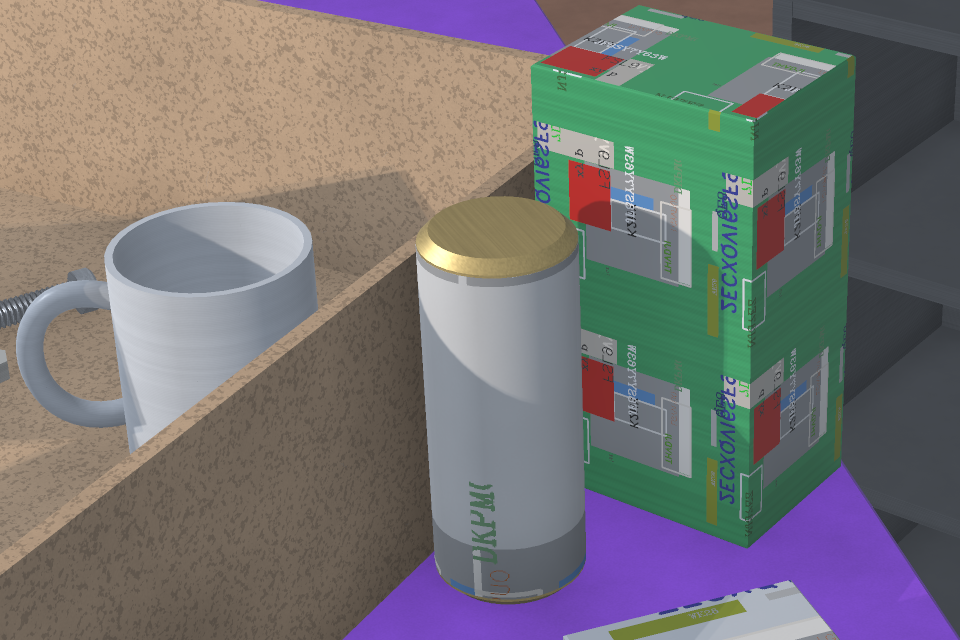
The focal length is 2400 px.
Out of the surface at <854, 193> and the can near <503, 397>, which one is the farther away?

surface at <854, 193>

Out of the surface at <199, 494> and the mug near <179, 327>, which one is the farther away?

mug near <179, 327>

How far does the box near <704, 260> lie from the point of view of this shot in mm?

803

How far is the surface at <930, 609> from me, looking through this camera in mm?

811

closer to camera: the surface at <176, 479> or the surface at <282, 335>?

surface at <176, 479>

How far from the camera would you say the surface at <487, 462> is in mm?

792

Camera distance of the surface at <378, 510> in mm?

812

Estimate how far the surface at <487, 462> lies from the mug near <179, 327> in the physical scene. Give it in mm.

129

